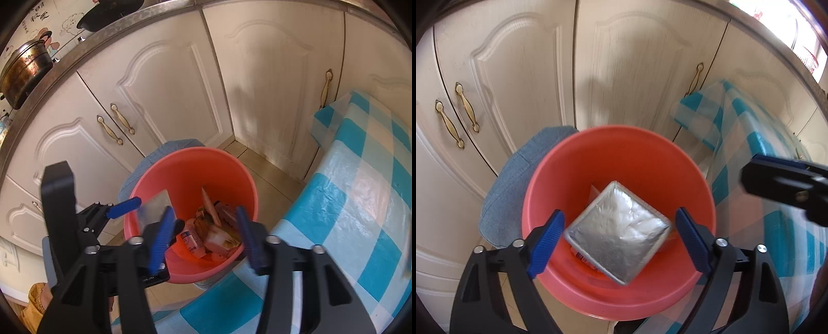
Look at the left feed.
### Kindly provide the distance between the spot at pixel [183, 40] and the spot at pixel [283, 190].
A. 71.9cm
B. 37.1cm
A

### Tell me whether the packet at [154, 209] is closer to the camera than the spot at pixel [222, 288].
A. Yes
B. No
B

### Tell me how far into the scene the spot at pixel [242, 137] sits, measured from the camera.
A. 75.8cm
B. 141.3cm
A

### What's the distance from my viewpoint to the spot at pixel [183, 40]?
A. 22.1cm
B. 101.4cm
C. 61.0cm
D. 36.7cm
D

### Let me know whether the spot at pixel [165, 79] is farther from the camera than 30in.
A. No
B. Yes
A

